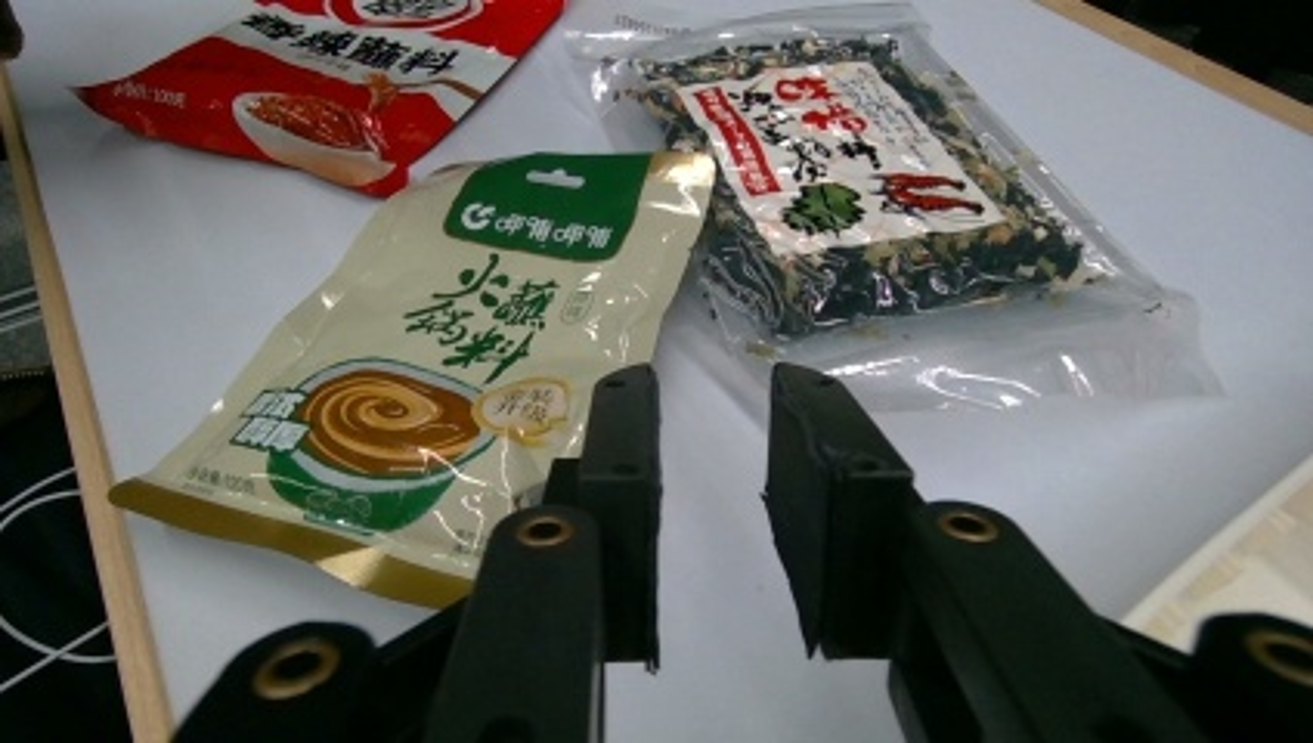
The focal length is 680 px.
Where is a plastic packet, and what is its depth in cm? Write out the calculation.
Location: (326, 88)
Endpoints: (82, 97), (481, 97)
Span in the image = 481 - 82 = 399 px
Actual span ≈ 16.6 cm
Depth = focal length × actual span / span in the image = 680 × 16.6 / 399 = 28.3 cm
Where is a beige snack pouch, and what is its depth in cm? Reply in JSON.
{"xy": [388, 425], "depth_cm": 19.1}
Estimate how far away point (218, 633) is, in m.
0.177
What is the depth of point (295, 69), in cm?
30.5
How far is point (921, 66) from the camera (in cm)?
32.9
